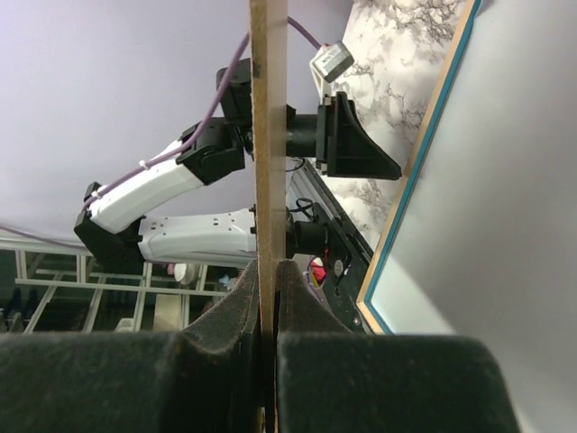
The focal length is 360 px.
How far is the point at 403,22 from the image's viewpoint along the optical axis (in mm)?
521

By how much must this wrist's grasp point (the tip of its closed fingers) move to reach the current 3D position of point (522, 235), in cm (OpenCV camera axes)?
(20.9, -0.4, 15.8)

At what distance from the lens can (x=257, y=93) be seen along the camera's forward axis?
0.073 metres

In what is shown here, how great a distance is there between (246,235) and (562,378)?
17.37 inches

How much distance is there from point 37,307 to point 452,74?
3.281m

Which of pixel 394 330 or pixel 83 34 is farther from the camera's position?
pixel 83 34

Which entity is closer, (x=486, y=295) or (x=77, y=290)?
(x=486, y=295)

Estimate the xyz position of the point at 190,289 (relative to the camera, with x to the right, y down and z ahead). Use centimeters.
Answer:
(-83.1, 58.6, 293.0)

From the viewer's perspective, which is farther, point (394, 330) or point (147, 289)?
point (147, 289)

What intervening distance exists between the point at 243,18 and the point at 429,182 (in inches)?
21.10

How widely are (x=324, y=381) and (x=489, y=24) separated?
0.452 m

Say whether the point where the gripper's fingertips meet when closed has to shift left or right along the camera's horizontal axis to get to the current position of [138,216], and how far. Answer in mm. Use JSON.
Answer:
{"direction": "left", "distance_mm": 226}

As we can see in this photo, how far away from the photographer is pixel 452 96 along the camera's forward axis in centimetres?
40.9

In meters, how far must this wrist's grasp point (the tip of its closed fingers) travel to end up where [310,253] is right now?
0.515

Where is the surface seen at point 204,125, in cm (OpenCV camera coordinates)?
(-11.7, -12.5, 47.7)

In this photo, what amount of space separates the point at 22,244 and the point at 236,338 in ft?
3.315

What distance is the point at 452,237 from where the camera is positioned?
384mm

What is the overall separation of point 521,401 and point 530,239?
13.5 centimetres

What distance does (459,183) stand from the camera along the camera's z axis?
383mm

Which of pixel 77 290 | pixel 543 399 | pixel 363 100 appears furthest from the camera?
pixel 77 290

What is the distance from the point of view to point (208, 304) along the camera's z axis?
3.090 m

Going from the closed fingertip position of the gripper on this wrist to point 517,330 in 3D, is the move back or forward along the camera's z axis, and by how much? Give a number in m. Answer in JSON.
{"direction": "forward", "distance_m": 0.153}

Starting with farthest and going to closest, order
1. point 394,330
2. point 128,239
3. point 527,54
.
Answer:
point 128,239 → point 394,330 → point 527,54

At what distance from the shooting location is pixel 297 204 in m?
0.732

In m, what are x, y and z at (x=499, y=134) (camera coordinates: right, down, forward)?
(0.203, -0.081, 0.341)

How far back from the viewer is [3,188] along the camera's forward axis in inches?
30.77

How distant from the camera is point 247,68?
16.36 inches
